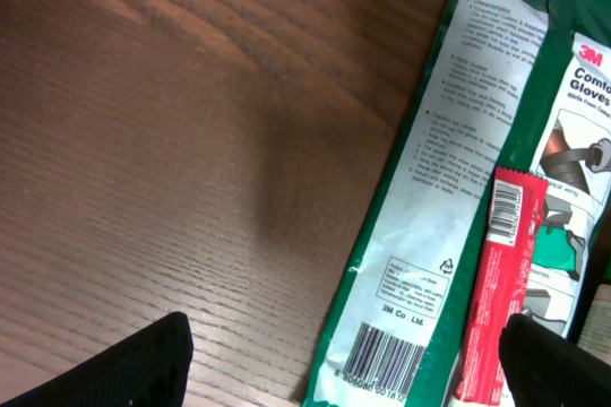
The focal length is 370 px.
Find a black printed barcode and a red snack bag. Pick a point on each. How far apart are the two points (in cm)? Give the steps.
Black printed barcode: at (384, 360), depth: about 19.2 cm
Red snack bag: at (519, 188), depth: about 19.6 cm
Offset across the image: about 11.6 cm
Depth offset = 19.6 - 19.2 = 0.4 cm
Distance = sqrt(offset across the image^2 + depth offset^2) = sqrt(11.6^2 + 0.4^2) = 11.6 cm
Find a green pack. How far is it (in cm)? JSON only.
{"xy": [542, 72], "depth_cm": 20.0}
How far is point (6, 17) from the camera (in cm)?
17.7
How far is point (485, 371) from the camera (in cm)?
18.9
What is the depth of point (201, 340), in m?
0.193
